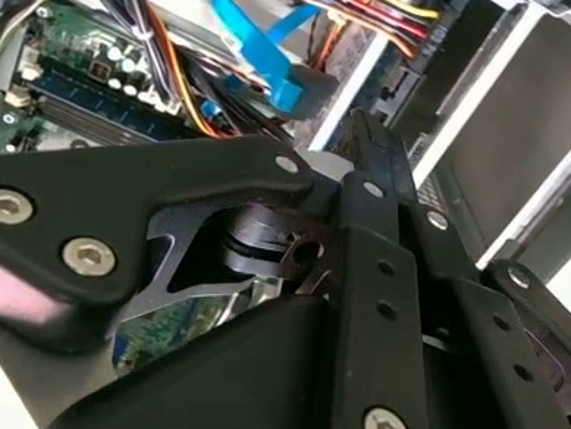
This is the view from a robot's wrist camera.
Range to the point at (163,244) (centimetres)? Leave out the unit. 10.1
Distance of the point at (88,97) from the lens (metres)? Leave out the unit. 0.334
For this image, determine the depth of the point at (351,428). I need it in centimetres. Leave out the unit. 6.5
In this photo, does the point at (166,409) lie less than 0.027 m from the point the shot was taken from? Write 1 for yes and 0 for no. 0
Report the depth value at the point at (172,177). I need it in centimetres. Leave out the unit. 9.8
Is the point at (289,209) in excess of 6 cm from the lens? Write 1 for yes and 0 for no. 1
